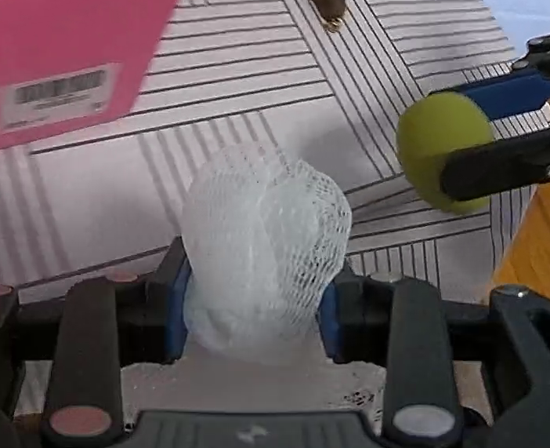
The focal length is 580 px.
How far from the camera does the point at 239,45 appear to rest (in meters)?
0.329

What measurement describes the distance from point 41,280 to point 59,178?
0.049 metres

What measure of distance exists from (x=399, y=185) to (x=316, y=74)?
83 mm

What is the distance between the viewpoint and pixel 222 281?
11.8cm

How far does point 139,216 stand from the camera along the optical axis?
0.873 ft

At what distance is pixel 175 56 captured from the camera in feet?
1.005

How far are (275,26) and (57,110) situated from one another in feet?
0.540

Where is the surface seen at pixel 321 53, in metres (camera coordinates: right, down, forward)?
(0.030, -0.106, 0.354)

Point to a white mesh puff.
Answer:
[266,251]

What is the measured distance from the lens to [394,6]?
1.330 feet

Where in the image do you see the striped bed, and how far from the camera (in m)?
[320, 70], 0.348 m

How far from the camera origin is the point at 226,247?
11.9 cm

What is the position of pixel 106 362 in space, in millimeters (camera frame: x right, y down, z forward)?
(-23, 20, 79)

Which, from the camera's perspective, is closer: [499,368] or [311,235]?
[499,368]

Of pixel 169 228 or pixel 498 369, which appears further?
pixel 169 228

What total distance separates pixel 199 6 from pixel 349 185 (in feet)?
0.450

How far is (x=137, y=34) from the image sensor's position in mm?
210

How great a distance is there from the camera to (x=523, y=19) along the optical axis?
129.0 centimetres

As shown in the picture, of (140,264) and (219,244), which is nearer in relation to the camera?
(219,244)
